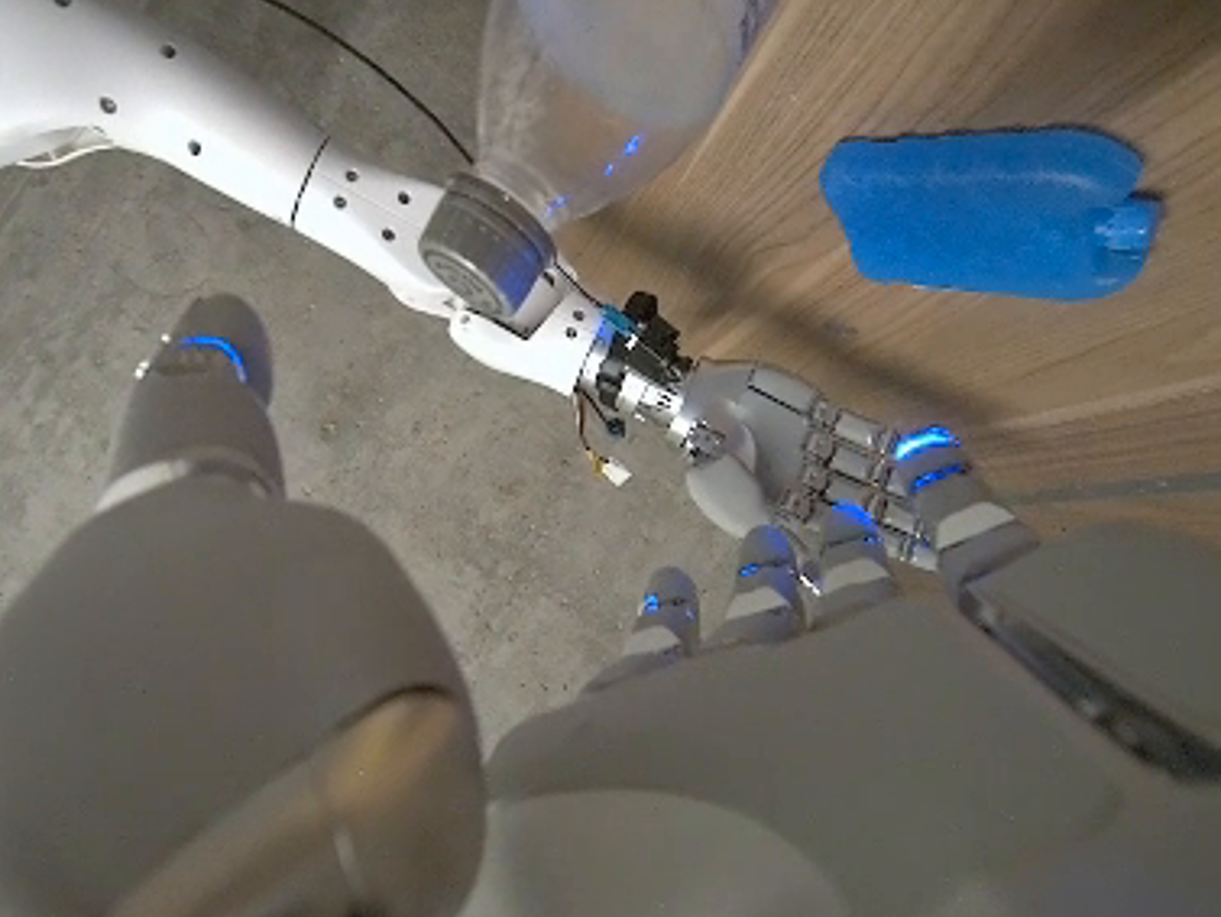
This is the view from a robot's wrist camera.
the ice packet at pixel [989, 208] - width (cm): 8
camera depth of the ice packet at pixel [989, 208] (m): 0.33
